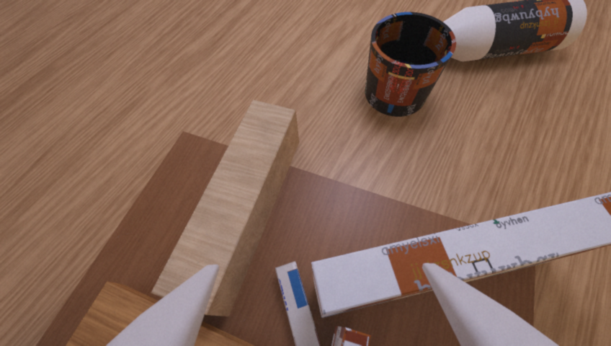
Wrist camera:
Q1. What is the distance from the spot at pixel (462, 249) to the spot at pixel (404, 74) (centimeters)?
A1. ~16.3 cm

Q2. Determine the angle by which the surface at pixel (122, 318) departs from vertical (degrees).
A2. ~90°

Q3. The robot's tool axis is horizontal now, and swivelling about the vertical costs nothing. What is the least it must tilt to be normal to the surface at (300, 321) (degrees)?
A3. ~90°

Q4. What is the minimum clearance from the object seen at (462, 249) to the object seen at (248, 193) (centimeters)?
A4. ~5.6 cm

